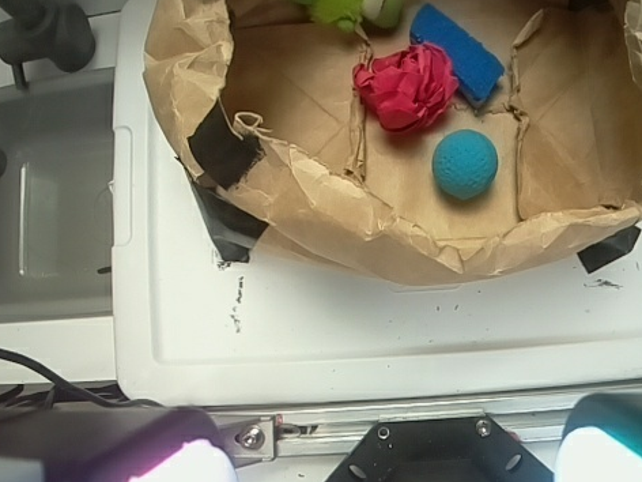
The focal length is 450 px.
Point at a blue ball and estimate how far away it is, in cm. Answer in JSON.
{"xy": [465, 165], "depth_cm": 26.8}
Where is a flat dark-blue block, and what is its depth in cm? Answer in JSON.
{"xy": [456, 51], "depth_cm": 28.2}
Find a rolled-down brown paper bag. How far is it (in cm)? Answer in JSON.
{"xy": [370, 237], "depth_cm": 17.4}
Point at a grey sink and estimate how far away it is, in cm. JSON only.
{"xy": [31, 203], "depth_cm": 38.7}
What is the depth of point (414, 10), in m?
0.30
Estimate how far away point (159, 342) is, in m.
0.29
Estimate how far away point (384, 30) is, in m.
0.30
